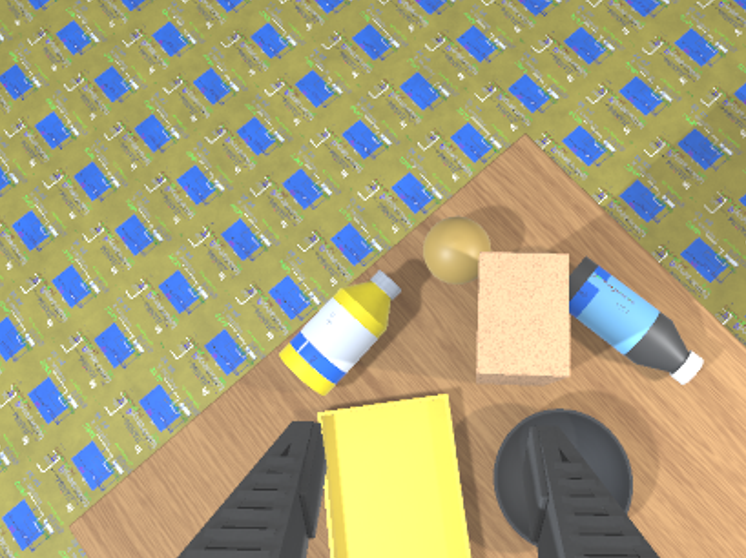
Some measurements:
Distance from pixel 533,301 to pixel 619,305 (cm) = 15.2
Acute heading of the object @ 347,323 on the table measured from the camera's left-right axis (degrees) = 46
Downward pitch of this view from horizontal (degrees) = 74
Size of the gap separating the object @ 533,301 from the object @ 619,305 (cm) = 0.6
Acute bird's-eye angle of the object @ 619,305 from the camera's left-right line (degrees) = 41
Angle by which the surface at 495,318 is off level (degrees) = 0
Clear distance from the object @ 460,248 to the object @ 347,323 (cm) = 3.4
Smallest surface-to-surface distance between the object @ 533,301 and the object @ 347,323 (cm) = 7.5
